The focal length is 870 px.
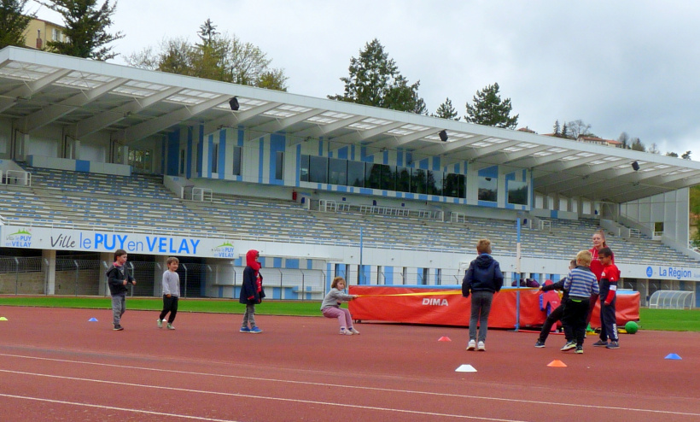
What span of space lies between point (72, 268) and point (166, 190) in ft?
38.3

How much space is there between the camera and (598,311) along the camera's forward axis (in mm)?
20359

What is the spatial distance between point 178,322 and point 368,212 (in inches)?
1487

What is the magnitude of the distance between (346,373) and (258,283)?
695 centimetres

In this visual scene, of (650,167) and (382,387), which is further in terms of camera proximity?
(650,167)

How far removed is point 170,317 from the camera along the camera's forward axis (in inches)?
728

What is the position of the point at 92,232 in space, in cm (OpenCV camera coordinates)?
(-1197, 101, 4034)

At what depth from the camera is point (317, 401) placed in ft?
26.5

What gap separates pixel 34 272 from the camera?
129ft

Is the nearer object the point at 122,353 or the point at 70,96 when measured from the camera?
the point at 122,353

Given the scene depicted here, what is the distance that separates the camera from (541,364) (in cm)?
1221

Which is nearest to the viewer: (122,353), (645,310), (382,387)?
(382,387)

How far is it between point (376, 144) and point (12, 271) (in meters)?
26.1

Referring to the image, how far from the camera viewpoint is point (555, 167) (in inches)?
2414

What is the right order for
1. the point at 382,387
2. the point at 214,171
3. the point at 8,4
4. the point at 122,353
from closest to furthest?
1. the point at 382,387
2. the point at 122,353
3. the point at 214,171
4. the point at 8,4

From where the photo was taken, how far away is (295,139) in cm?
5434

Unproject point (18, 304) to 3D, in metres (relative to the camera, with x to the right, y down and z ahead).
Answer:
(-11.31, 3.19, 29.58)

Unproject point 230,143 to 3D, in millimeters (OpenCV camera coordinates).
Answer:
(-7160, -4081, 52156)

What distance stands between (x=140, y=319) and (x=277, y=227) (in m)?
27.1

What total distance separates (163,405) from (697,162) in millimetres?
60558

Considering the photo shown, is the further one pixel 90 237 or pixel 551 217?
pixel 551 217

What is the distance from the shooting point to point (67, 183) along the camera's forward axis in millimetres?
47656

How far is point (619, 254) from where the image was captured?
61.2 m
